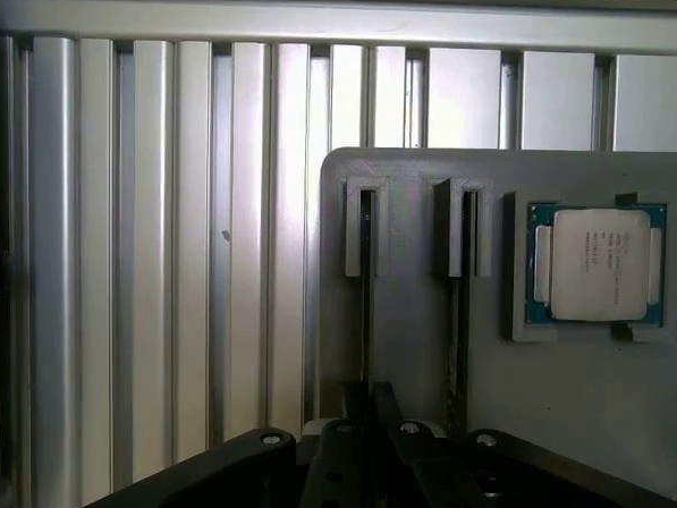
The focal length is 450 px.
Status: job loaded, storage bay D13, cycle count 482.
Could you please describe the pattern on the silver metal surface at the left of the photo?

It has long, parallel ridges and grooves running up and down the photo.

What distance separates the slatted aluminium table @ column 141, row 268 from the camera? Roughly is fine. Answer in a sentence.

In camera coordinates, the slatted aluminium table @ column 141, row 268 has a depth of 184 mm.

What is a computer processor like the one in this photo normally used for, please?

Running a computer's instructions

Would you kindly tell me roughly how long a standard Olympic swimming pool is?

A standard Olympic swimming pool is 50 metres long.

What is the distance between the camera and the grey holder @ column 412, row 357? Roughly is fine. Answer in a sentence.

Along the camera's viewing axis, the grey holder @ column 412, row 357 is 178 mm out.

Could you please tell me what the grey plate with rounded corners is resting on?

A ridged metal surface

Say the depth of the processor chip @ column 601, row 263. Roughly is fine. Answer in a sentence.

The processor chip @ column 601, row 263 has a depth from the camera of 166 mm.

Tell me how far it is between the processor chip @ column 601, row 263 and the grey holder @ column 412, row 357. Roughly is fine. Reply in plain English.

Straight-line distance, the processor chip @ column 601, row 263 to the grey holder @ column 412, row 357: 79 mm.

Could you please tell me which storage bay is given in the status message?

The storage bay is D13.

